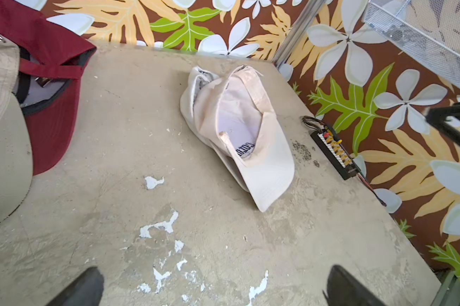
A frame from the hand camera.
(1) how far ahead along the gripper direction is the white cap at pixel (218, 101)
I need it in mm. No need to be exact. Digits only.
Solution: 317
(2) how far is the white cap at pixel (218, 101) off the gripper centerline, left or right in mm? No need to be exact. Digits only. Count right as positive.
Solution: 2
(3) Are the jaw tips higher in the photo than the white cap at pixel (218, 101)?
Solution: no
